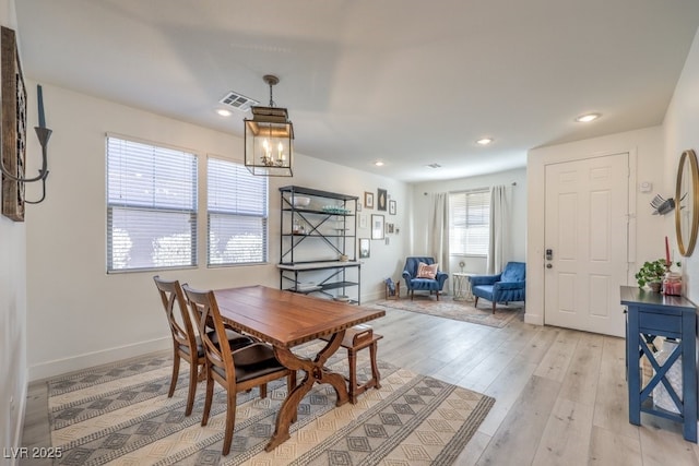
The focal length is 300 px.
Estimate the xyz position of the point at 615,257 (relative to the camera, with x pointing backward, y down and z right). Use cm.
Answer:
(-370, 29, 324)

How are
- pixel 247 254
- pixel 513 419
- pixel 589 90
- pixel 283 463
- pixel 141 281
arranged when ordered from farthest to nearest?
pixel 247 254 > pixel 141 281 > pixel 589 90 > pixel 513 419 > pixel 283 463

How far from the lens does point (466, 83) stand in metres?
2.54

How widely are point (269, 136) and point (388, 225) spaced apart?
14.6 ft

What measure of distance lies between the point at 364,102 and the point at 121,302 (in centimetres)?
310

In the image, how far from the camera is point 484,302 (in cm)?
582

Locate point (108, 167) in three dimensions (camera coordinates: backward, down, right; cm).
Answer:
(-298, -64, -237)

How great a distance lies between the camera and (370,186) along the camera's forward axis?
6.07 meters

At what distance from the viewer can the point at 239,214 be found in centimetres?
396

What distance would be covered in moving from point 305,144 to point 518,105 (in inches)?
102

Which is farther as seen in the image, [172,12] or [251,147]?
[251,147]

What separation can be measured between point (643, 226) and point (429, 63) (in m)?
3.31

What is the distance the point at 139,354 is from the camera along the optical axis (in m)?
3.13

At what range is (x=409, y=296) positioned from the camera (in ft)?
21.0

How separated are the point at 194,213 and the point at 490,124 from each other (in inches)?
140

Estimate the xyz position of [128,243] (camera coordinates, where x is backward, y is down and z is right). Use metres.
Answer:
(-3.11, 0.11, -2.26)

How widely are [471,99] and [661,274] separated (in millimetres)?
2166

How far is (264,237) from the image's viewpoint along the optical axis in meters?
4.26

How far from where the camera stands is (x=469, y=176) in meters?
6.19

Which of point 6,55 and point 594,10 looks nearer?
point 6,55

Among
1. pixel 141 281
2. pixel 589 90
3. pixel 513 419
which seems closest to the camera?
pixel 513 419

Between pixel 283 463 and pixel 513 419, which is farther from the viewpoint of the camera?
pixel 513 419

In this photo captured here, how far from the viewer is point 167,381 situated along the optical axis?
2.59 m
